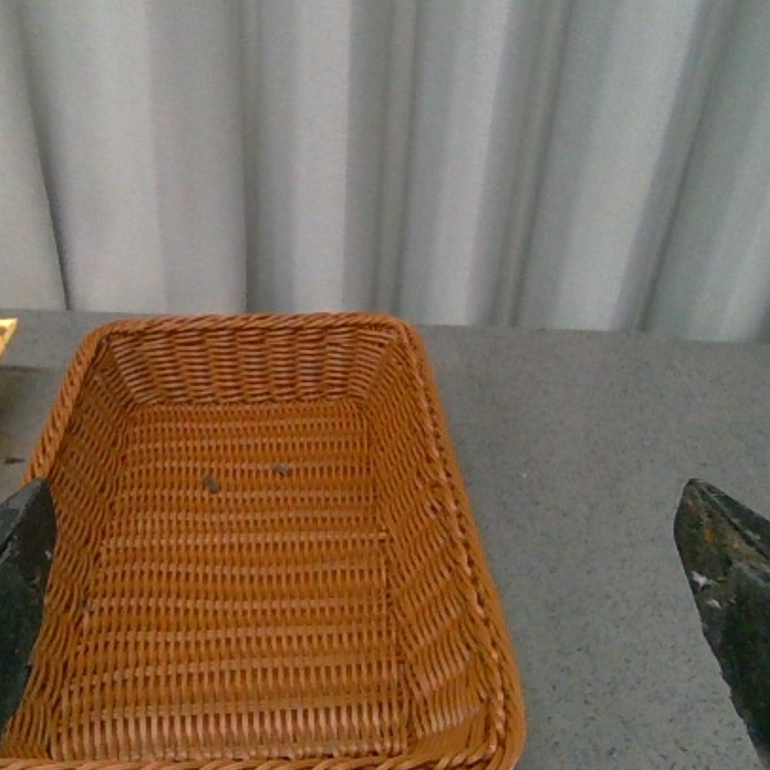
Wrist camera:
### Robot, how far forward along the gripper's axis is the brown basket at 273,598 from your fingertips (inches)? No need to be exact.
It's 8 in.

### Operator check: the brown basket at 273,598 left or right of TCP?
Looks like left.

